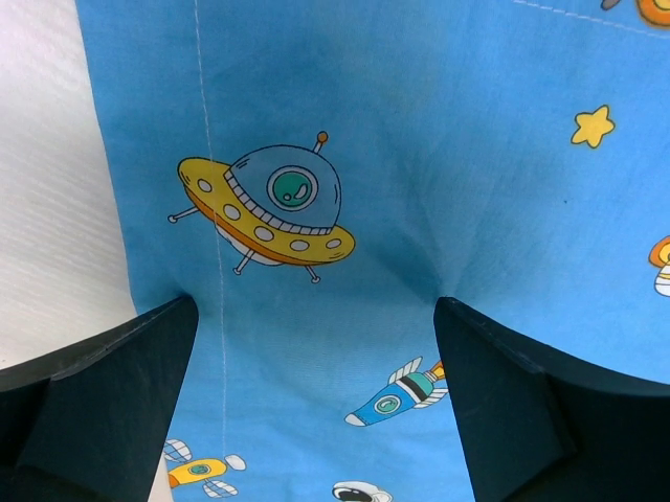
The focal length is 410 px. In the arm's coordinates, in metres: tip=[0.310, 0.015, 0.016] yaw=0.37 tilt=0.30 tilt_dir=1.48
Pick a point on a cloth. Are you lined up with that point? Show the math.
Cloth: pixel (410, 154)
Going straight down, the gripper lands at: (315, 303)
Error right in the picture ≈ 0.028 m
Error up in the picture ≈ 0.057 m
Picture right, in the arm's axes = (cos(yaw), sin(yaw)) = (cos(0.37), sin(0.37)) = (0.932, 0.362)
Picture up, in the arm's axes = (-sin(yaw), cos(yaw)) = (-0.362, 0.932)
Move = error right * picture right + error up * picture up = 0.028 * (0.932, 0.362) + 0.057 * (-0.362, 0.932) = (0.005, 0.063) m
Goal = tip + move = (0.310, 0.015) + (0.005, 0.063) = (0.315, 0.078) m
Length of the move = sqrt(0.005^2 + 0.063^2) = 0.063 m
Lined up (within 0.02 m)? 0.063 >= 0.02, so no
